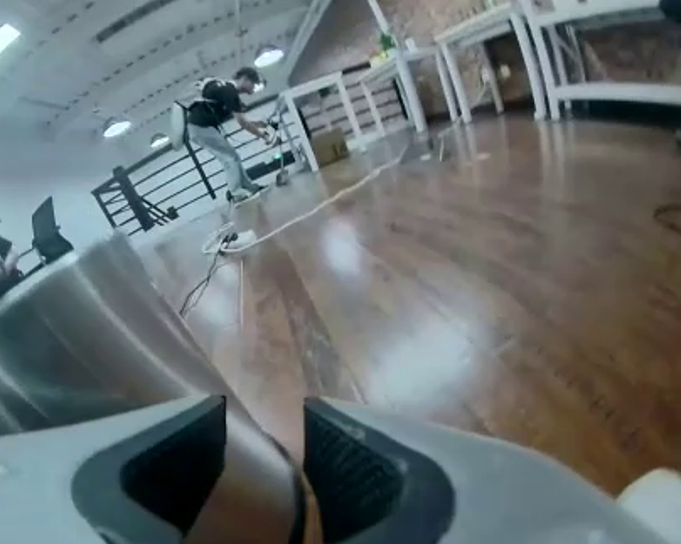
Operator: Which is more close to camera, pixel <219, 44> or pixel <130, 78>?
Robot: pixel <130, 78>
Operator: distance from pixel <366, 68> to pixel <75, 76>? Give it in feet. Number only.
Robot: 14.7
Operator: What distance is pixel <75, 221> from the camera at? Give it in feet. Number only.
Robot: 9.2
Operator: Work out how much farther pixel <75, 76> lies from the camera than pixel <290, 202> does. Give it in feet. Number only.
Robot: 1.6
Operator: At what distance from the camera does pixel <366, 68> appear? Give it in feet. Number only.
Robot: 9.5
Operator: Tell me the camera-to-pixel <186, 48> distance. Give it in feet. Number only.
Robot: 10.0
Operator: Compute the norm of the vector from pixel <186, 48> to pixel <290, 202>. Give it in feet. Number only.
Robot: 14.9
